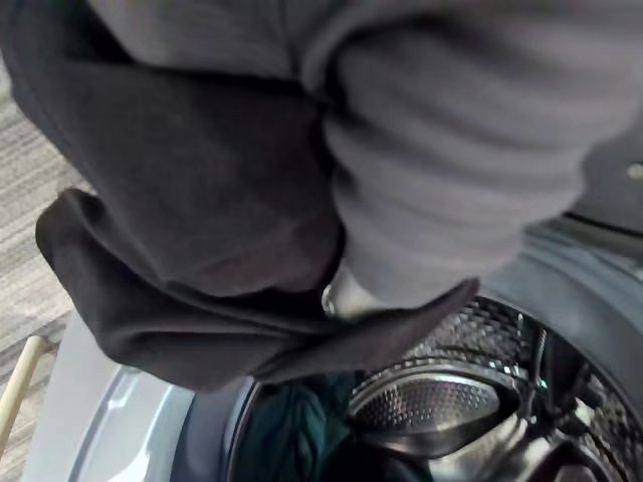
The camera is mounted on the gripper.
Is distance camera to the black garment at (201, 252) smaller than 0.09 m? yes
Is distance camera to point (160, 200) smaller than 0.2 m? yes
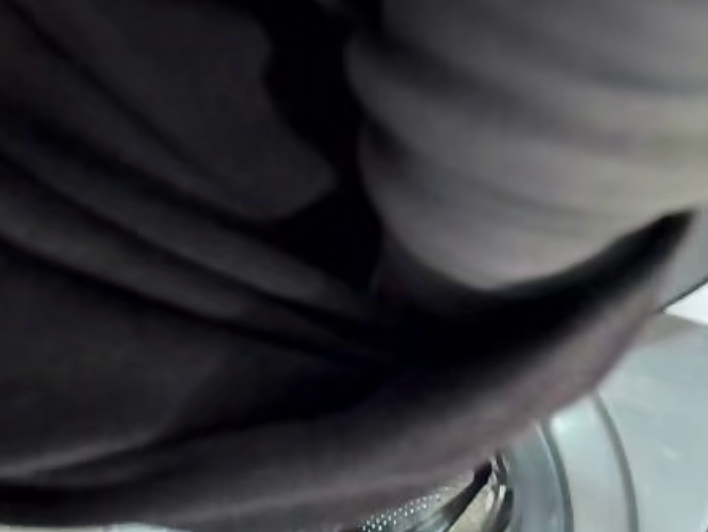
Is distance camera to point (670, 351) smaller than 0.7 m? yes
Is distance camera to point (529, 229) smaller than 0.036 m? no
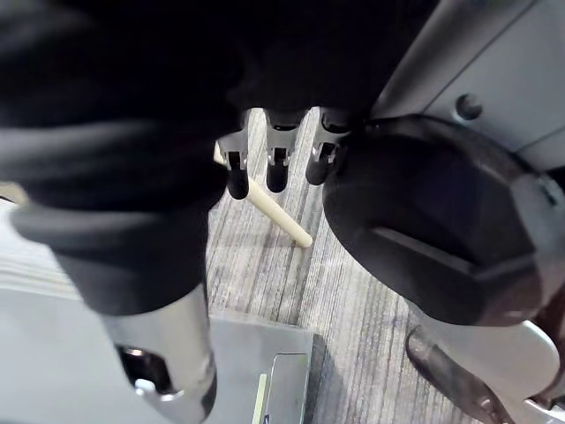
Is distance camera to point (549, 113) smaller than 0.04 m? no
Is distance camera to point (168, 132) smaller than 0.03 m? no
